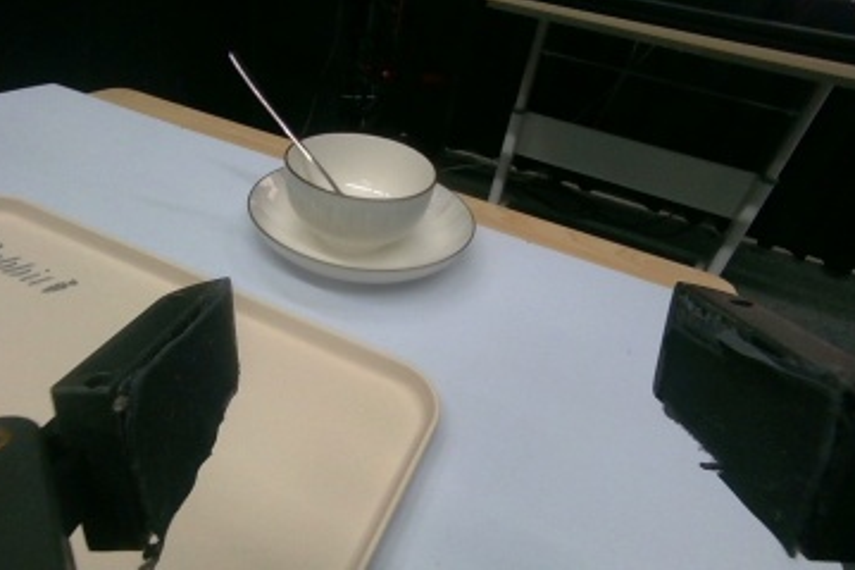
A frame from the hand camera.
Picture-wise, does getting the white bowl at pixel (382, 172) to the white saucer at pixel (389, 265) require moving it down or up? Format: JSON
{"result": "down"}
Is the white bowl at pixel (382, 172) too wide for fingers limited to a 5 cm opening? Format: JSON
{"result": true}
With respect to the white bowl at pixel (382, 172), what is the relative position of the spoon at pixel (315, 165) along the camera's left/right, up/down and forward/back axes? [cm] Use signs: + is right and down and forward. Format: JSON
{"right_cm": -5.2, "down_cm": -0.2, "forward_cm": -1.9}
